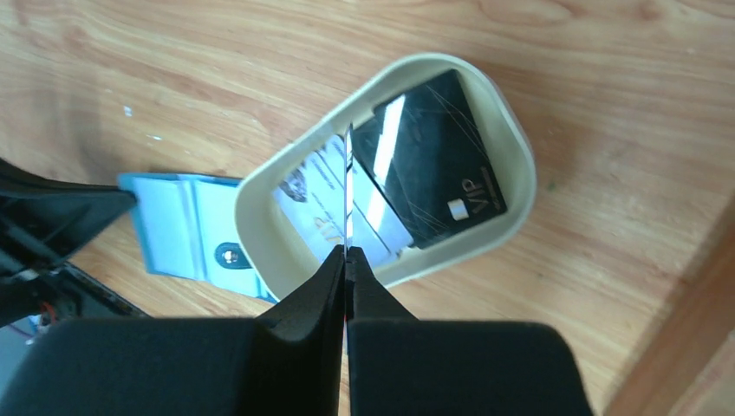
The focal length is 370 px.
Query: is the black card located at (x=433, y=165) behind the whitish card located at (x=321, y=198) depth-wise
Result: no
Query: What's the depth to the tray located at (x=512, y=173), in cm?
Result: 20.0
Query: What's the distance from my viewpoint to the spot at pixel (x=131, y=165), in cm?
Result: 35.8
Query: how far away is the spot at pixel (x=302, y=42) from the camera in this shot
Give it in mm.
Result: 244
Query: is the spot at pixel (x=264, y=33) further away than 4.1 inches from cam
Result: yes
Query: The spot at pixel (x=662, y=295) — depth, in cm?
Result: 19.3
